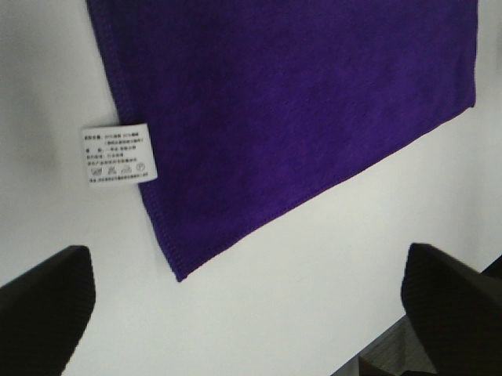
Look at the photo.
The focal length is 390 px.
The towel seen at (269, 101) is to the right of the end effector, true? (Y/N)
Y
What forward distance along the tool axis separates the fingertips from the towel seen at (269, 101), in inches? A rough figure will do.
5 inches.
